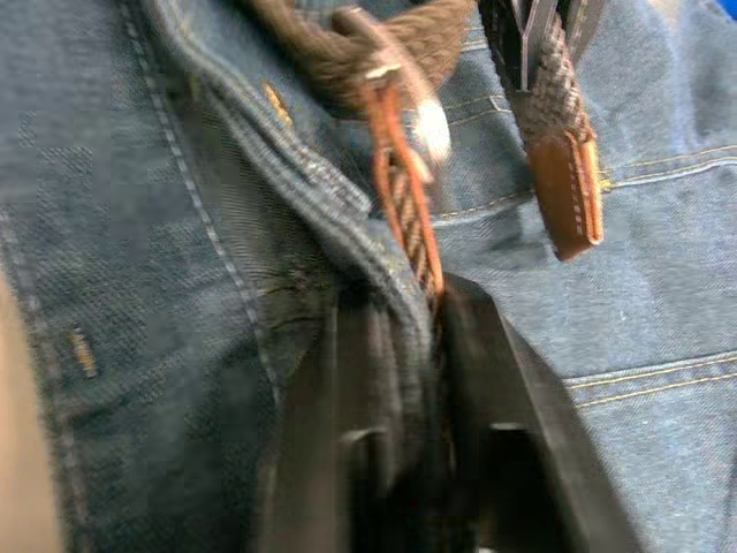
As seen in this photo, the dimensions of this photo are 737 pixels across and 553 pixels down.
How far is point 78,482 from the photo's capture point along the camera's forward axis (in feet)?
0.255

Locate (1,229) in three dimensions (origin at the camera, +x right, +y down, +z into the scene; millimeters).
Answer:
(-69, -8, 84)

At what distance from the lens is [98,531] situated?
0.250ft

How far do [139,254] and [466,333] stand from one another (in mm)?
69

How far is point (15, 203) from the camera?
3.39 inches

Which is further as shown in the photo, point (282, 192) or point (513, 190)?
point (513, 190)

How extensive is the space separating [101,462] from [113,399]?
0.036ft

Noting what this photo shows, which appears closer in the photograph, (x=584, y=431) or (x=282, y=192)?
(x=584, y=431)

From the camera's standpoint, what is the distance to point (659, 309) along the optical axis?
0.547 feet

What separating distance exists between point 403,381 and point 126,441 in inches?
2.12

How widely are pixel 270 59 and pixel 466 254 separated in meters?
0.078

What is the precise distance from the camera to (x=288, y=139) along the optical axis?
8.0 centimetres

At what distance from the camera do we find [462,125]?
0.153 meters

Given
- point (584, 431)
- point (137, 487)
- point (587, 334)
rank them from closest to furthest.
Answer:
point (584, 431), point (137, 487), point (587, 334)

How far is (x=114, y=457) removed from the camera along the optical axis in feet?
0.264

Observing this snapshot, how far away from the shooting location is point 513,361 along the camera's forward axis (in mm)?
64

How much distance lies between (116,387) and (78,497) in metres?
0.019

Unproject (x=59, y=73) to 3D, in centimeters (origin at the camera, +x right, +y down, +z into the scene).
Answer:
(-6.9, -4.5, 9.9)

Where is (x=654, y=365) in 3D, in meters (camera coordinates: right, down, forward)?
(0.100, 0.032, 0.157)

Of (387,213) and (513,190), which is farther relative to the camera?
(513,190)

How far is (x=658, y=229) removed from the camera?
182 mm

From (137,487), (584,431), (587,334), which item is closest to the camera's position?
(584,431)

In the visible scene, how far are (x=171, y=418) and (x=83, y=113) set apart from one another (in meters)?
0.069
